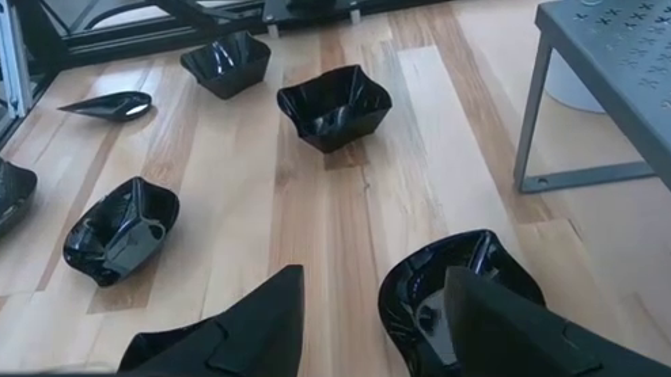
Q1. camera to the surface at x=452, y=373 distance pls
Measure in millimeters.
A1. 220 millimeters

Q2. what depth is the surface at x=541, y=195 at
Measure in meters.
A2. 0.323 meters

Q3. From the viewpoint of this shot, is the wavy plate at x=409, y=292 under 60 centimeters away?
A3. Yes

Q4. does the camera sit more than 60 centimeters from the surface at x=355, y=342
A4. No

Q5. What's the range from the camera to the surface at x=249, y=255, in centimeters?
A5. 32.6 centimeters

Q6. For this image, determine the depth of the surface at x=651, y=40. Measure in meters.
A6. 0.205 meters

